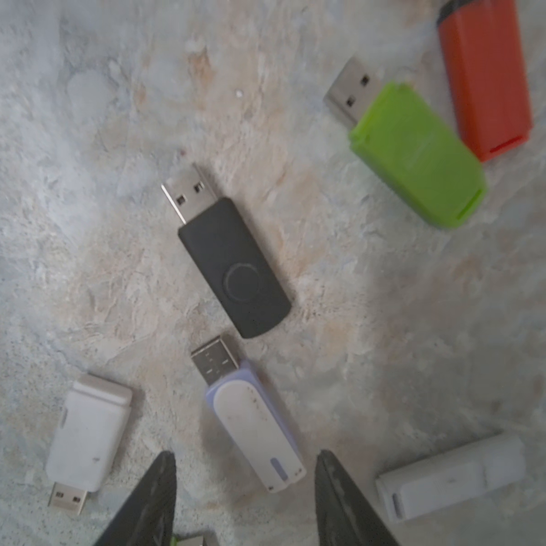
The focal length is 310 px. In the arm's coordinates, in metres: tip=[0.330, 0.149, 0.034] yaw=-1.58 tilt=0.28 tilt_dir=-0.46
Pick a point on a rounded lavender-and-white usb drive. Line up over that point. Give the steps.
Rounded lavender-and-white usb drive: at (255, 421)
Where the gripper would land: (240, 430)
Offset right in the image ≈ 0.005 m
Offset up in the image ≈ 0.003 m
Image right, in the arm's axes = (cos(yaw), sin(yaw)) = (cos(-1.58), sin(-1.58)) = (-0.009, -1.000)
Image up, in the arm's axes = (-sin(yaw), cos(yaw)) = (1.000, -0.009)
Move = offset right × image right + offset up × image up = 0.005 × (-0.009, -1.000) + 0.003 × (1.000, -0.009) = (0.003, -0.005) m
Target = tip + move = (0.330, 0.149) + (0.003, -0.005) = (0.333, 0.144) m
Distance to move = √(0.003² + (-0.005)²) = 0.006 m
Lined up before the move (within 0.02 m)? 0.006 < 0.02, so yes
